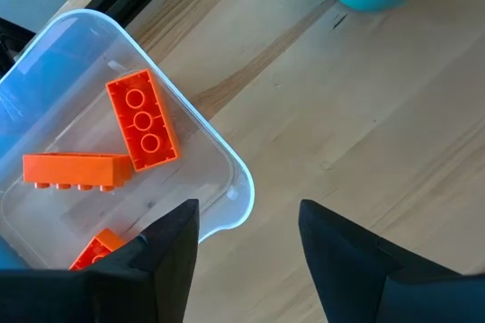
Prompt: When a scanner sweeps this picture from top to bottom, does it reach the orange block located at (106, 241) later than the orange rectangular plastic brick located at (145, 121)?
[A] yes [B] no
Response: A

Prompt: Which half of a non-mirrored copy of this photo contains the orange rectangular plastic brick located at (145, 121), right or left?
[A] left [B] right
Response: A

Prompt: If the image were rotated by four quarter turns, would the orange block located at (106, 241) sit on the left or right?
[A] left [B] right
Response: A

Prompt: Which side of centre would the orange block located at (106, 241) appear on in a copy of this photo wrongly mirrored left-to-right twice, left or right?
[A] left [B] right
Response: A

